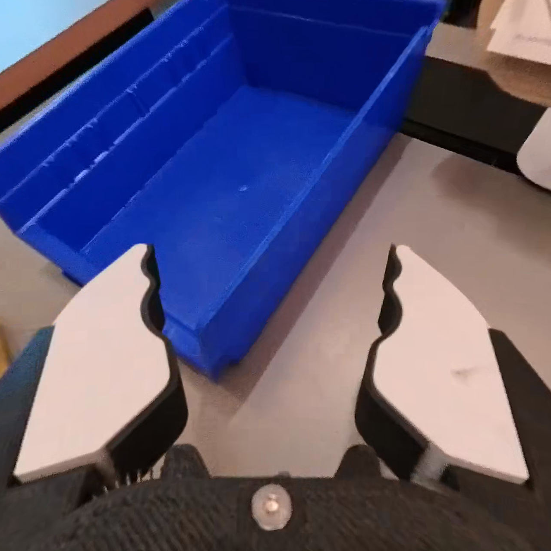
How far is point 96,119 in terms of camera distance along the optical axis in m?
0.278

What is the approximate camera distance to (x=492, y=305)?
0.787 feet

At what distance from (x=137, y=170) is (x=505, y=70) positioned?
296mm

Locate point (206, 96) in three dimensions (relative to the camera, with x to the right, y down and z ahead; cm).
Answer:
(-7.2, -18.7, 35.7)

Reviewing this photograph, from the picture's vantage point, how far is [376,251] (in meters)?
0.272

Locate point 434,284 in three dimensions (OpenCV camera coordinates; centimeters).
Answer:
(4.6, 0.3, 10.2)

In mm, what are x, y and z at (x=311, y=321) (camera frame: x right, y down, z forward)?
(26, 33, 254)

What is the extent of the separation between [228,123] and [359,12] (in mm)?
157

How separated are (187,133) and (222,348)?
257mm

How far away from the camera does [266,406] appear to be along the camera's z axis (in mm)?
231

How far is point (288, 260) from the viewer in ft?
0.719

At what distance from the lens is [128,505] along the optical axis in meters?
0.051

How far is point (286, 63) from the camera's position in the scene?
13.57 inches

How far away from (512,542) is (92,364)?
8.0cm

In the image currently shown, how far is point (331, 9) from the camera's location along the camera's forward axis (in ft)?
0.923

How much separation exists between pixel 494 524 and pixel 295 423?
18.2cm

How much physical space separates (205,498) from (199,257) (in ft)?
0.818

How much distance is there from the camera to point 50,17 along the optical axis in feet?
1.480
